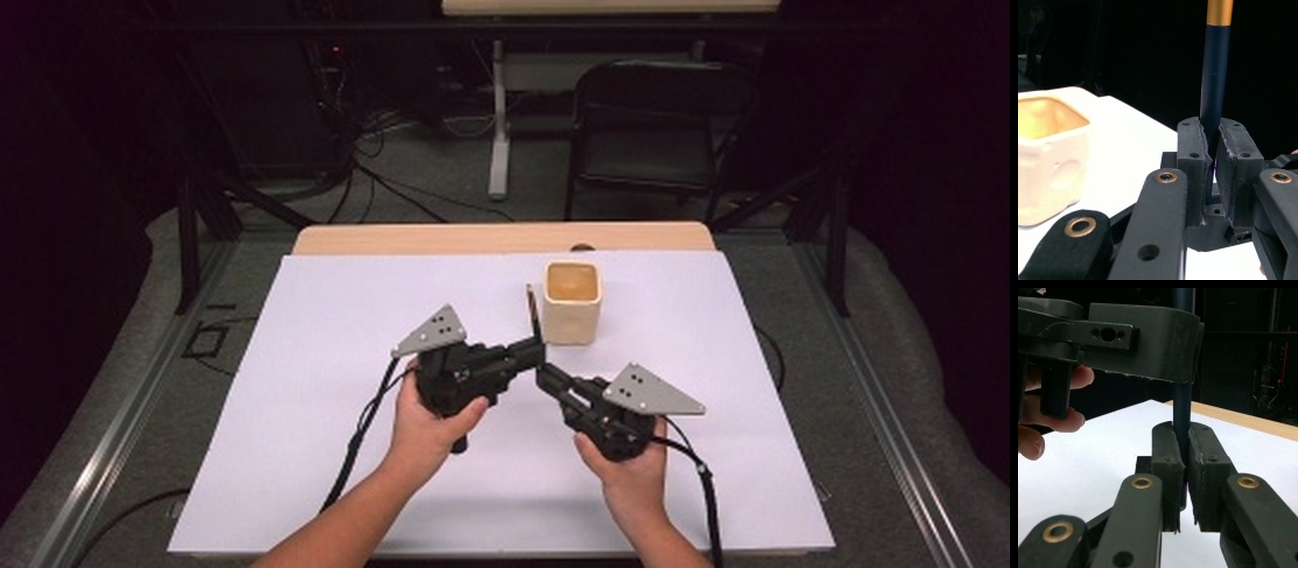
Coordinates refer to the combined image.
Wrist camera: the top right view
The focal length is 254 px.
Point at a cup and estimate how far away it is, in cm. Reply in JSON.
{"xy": [1032, 158], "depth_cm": 20.7}
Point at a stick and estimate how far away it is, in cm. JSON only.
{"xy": [1215, 70], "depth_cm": 9.9}
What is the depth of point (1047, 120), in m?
0.285
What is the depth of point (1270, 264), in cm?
6.9
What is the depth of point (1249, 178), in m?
0.082
